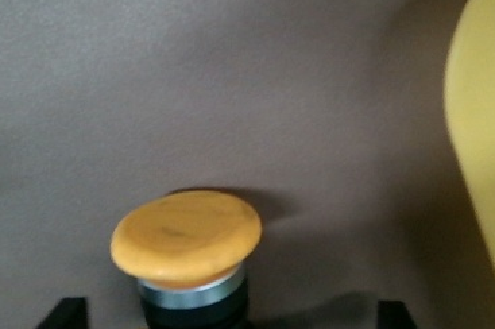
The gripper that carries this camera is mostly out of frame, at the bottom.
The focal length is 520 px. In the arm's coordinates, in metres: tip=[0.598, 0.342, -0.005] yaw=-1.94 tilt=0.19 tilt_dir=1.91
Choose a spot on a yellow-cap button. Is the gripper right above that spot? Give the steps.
Yellow-cap button: at (184, 239)
Spot straight below the gripper: (238, 316)
Gap right in the image ≈ -0.006 m
Gap up in the image ≈ 0.040 m
Image right, in the arm's axes = (cos(yaw), sin(yaw)) = (cos(-1.94), sin(-1.94)) = (-0.361, -0.933)
Image up, in the arm's axes = (-sin(yaw), cos(yaw)) = (0.933, -0.361)
Move = gap right · image right + gap up · image up = -0.006 · (-0.361, -0.933) + 0.040 · (0.933, -0.361) = (0.039, -0.009) m
Goal = tip + move = (0.598, 0.342) + (0.039, -0.009) = (0.637, 0.333) m
Distance to move = √(0.039² + (-0.009)²) = 0.040 m
Lined up (within 0.02 m)? 0.040 ≥ 0.02, so no
